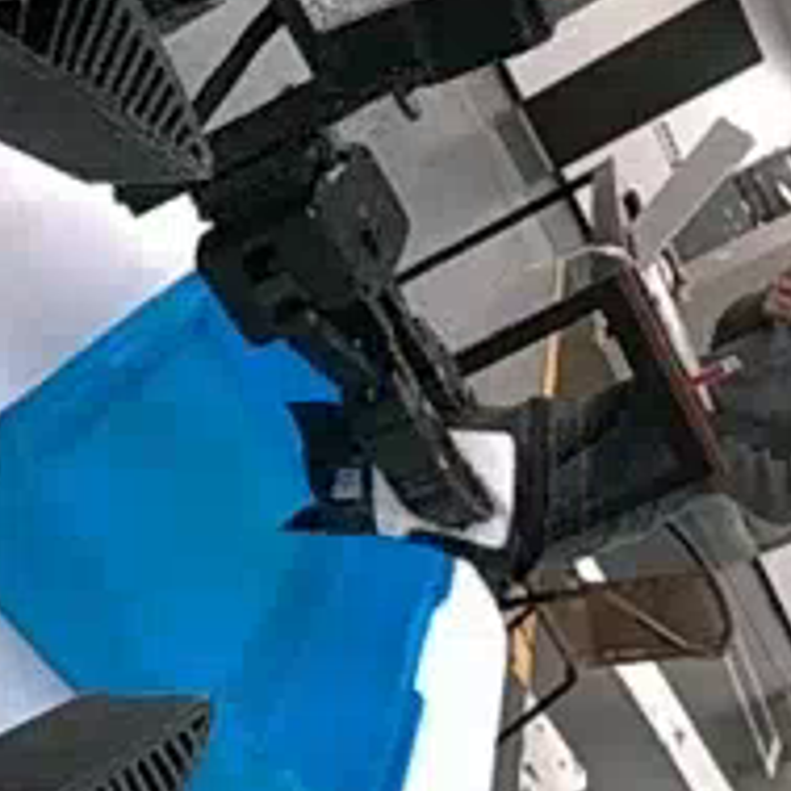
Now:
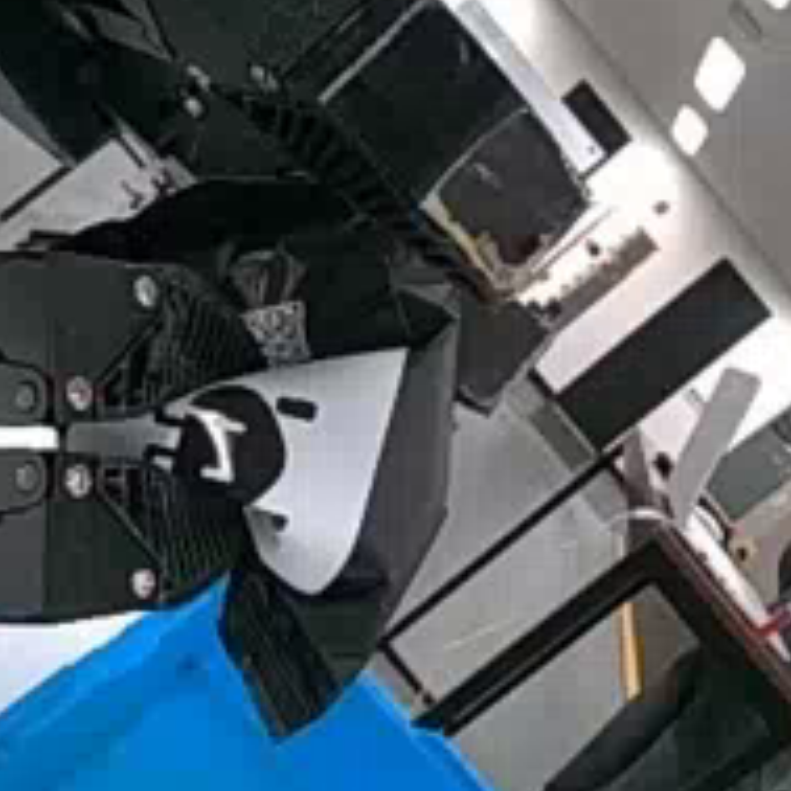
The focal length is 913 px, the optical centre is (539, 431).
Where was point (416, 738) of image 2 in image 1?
hidden
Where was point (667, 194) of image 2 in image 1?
out of view
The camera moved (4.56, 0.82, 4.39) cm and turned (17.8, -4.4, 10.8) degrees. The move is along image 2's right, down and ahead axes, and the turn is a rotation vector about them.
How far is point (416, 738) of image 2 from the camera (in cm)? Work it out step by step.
In image 1: hidden, so can't triangulate
Depth by eye ~ 54.7 cm
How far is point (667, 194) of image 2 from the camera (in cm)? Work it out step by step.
In image 1: out of view, so can't triangulate
Depth by eye ~ 688.0 cm
